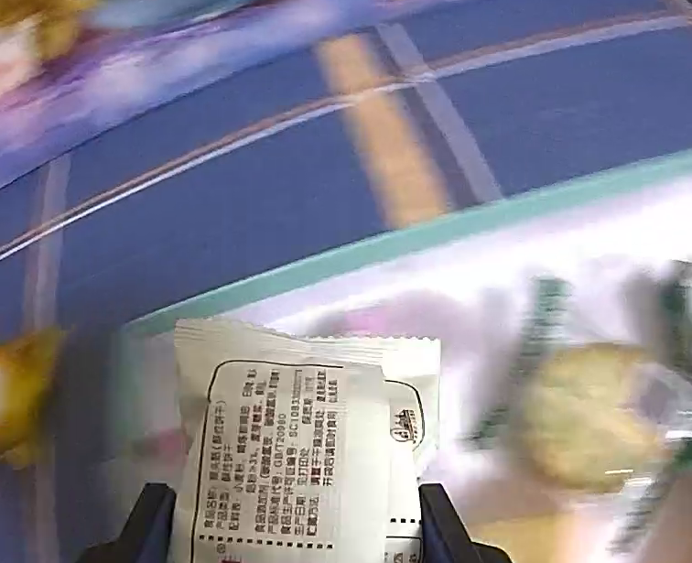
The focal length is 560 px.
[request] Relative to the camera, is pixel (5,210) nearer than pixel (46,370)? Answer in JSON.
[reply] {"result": false}
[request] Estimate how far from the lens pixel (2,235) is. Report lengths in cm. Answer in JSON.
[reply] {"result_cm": 32.7}
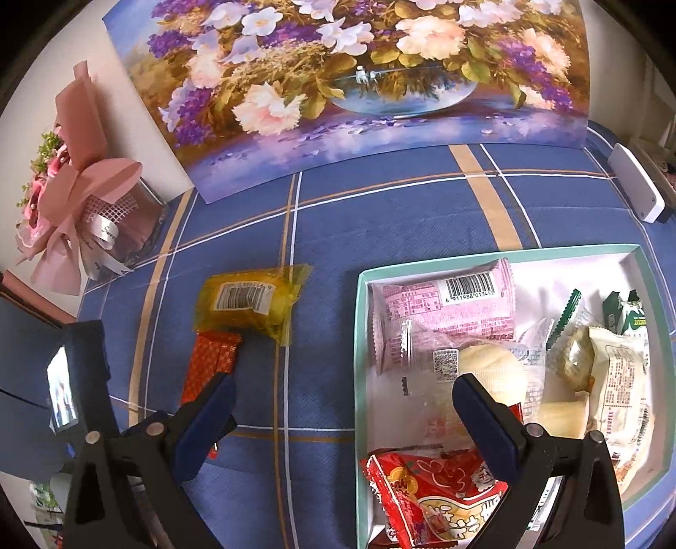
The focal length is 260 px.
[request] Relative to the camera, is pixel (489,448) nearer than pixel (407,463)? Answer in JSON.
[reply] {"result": true}
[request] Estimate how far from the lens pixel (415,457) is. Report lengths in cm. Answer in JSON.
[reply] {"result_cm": 10.8}
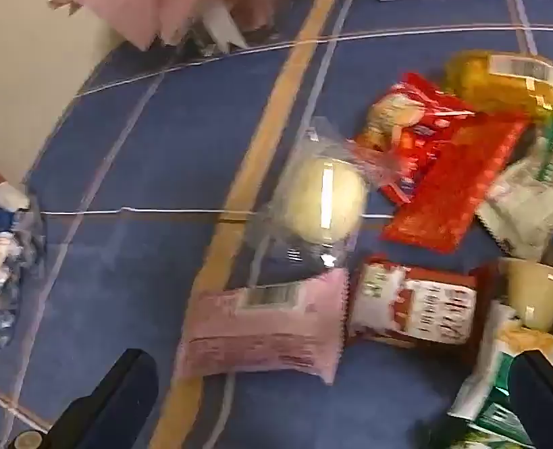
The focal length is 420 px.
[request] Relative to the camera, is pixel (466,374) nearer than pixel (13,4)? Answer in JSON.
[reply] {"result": true}
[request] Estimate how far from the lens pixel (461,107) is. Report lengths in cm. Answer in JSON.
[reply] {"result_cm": 24.6}
